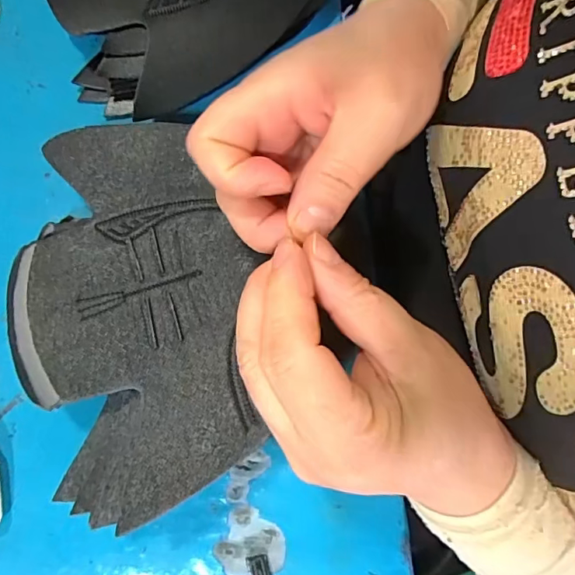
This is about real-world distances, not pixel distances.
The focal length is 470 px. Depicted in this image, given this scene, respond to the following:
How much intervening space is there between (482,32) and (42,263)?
9.22 inches

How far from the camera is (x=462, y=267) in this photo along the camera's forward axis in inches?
8.71

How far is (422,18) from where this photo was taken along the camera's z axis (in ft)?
0.618

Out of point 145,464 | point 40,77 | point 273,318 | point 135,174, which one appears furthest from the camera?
point 40,77

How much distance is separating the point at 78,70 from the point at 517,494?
1.120 feet

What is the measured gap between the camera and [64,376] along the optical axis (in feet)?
0.717

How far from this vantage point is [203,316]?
0.235 metres

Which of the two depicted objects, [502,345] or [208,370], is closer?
[502,345]

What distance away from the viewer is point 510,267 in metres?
0.196

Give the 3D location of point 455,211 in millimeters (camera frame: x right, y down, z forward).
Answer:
(73, -34, 216)

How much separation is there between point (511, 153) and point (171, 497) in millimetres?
200

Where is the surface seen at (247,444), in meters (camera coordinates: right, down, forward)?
(-0.020, 0.073, 0.220)

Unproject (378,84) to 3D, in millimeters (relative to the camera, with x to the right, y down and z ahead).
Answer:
(32, -74, 173)

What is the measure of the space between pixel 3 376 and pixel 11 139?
161mm

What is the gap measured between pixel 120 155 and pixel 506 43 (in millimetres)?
188

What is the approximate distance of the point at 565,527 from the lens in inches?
7.76

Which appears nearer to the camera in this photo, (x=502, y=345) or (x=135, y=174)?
(x=502, y=345)

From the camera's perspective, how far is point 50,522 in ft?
0.814

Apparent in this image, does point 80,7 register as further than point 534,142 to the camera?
Yes

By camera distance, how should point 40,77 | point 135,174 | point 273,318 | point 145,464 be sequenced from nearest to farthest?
1. point 273,318
2. point 145,464
3. point 135,174
4. point 40,77

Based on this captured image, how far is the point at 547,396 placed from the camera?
190 mm

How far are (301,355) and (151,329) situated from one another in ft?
0.358

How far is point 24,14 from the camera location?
31.5 centimetres
